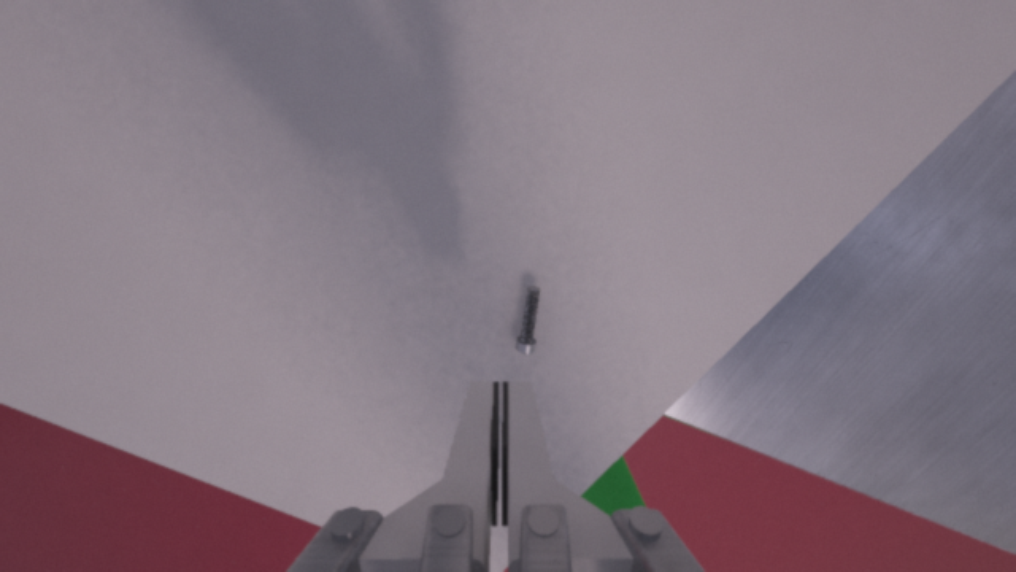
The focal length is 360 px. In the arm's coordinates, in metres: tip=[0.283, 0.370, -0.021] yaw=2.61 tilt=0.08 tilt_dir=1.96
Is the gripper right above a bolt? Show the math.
Bolt: pixel (527, 321)
Where the gripper would land: (495, 332)
Offset right in the picture ≈ 0.012 m
Offset up in the picture ≈ 0.007 m
Picture right, in the arm's axes = (cos(yaw), sin(yaw)) = (cos(2.61), sin(2.61)) = (-0.862, 0.507)
Picture up, in the arm's axes = (-sin(yaw), cos(yaw)) = (-0.507, -0.862)
Move = offset right × picture right + offset up × picture up = 0.012 × (-0.862, 0.507) + 0.007 × (-0.507, -0.862) = (-0.014, 0.000) m
Target = tip + move = (0.283, 0.370) + (-0.014, 0.000) = (0.269, 0.370) m
Length of the move = √((-0.014)² + 0.000²) = 0.014 m
Lined up (within 0.02 m)? 0.014 < 0.02, so yes
